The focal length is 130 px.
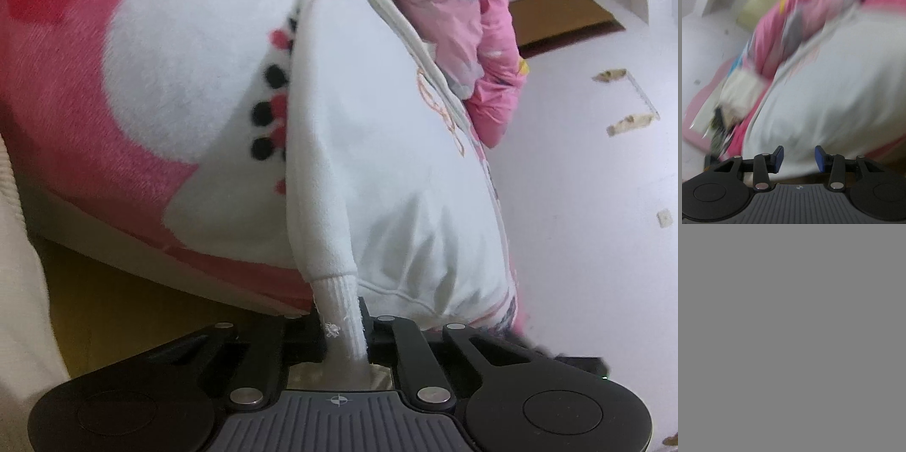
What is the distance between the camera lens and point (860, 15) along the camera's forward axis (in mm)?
210

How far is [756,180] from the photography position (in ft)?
0.20

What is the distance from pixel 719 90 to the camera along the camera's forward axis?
4.290 feet

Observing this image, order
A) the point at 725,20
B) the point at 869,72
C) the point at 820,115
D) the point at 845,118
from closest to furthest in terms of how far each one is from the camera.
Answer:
the point at 869,72, the point at 845,118, the point at 820,115, the point at 725,20

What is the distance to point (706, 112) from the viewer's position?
114.6 cm

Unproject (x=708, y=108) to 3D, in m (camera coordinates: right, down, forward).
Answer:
(-0.921, -0.047, 1.170)

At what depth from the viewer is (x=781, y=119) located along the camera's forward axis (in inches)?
9.41

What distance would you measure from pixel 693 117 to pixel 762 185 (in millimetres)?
1508

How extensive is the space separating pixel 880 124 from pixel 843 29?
22.3 cm

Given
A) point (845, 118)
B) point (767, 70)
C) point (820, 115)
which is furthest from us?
point (767, 70)

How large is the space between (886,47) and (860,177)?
14.1cm

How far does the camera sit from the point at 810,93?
0.20m

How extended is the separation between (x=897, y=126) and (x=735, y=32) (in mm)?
2688

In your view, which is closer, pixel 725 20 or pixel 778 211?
pixel 778 211

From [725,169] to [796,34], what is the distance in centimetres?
62.6

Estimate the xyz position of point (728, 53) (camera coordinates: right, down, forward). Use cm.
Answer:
(-104.1, -93.1, 170.3)

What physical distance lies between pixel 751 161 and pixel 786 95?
0.649 ft

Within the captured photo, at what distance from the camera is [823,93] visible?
17.4 centimetres

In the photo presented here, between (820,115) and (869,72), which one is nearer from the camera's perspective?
(869,72)

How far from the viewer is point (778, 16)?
507 millimetres

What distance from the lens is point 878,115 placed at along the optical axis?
12.3 centimetres

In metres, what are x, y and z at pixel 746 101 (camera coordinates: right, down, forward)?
(-0.241, -0.056, 0.616)

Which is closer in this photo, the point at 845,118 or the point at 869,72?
the point at 869,72
